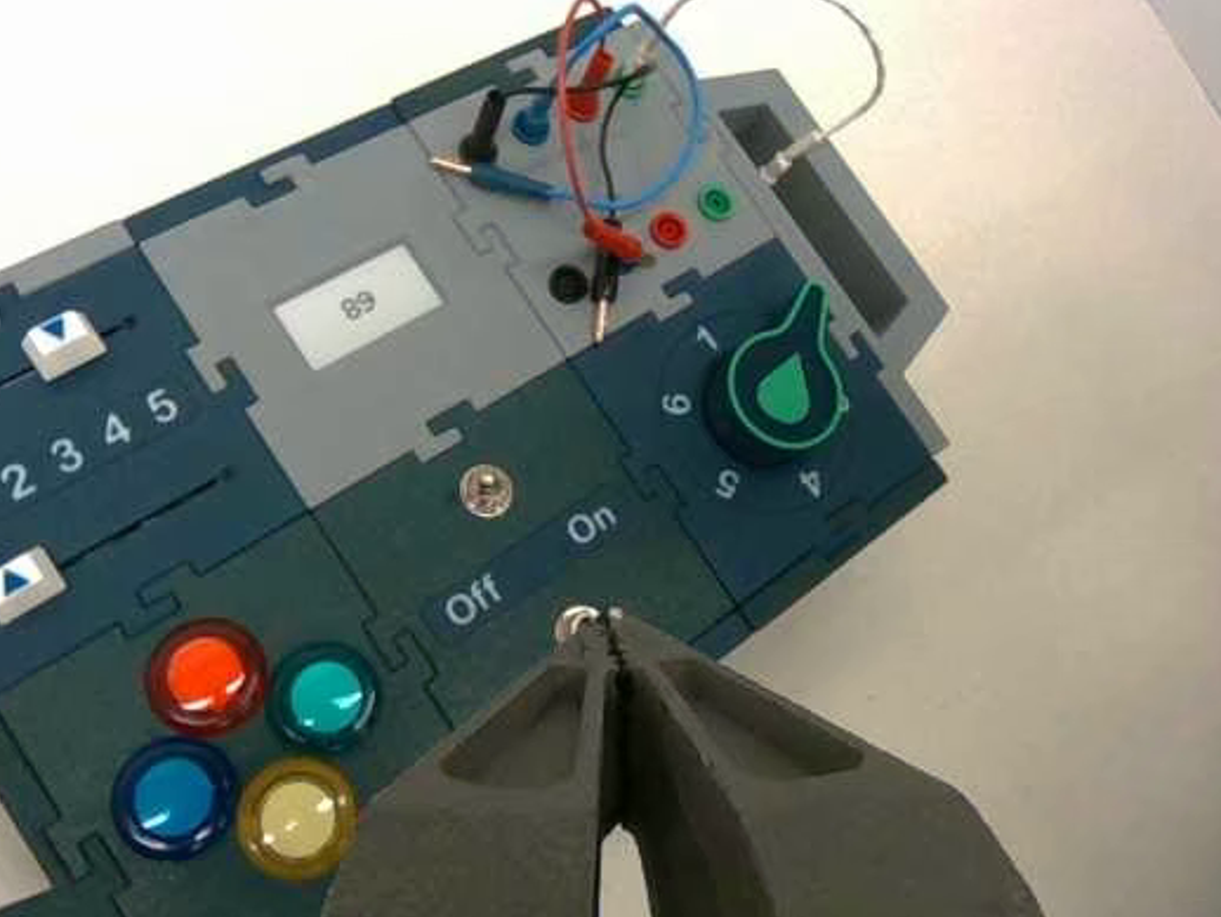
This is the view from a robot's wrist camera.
Q1. The green knob at <779, 401> width? Round it.
A1. About 5 cm across.

Q2. Before I do anything, I need to know how wide the red button at <203, 677> is. Round it.
A2. 3 cm or so.

Q3. What width must the gripper clear to close on the blue button at <175, 779>? Round it.
A3. I'd estimate 3 cm.

